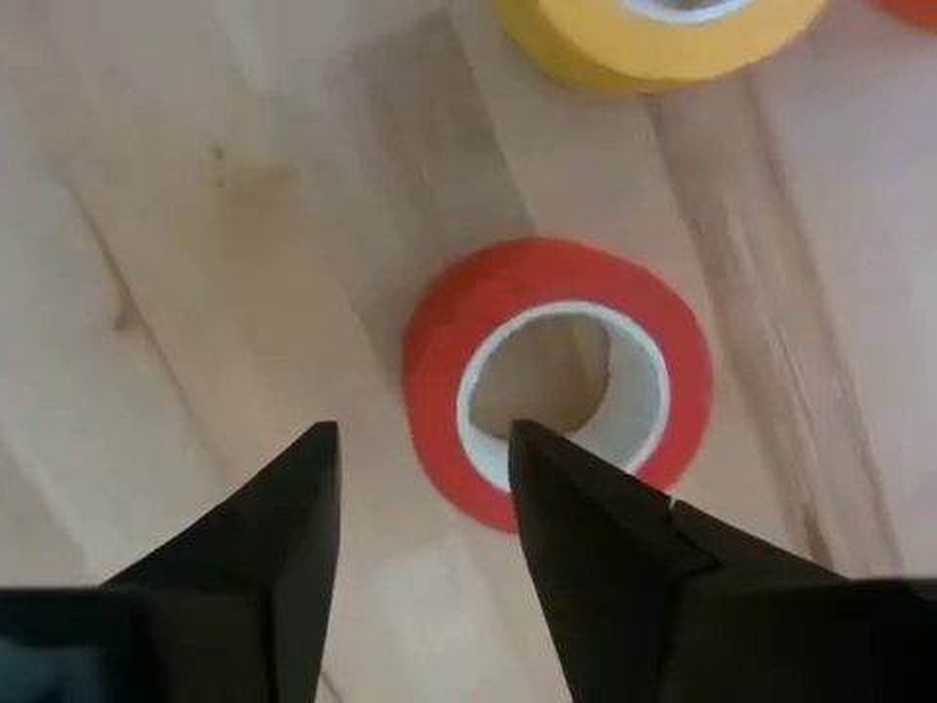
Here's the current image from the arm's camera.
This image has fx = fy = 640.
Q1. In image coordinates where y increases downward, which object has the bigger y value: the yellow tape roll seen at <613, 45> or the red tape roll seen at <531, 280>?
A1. the red tape roll

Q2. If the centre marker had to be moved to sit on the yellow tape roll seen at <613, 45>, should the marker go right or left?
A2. right

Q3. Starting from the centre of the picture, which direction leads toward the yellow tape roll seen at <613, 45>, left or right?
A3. right

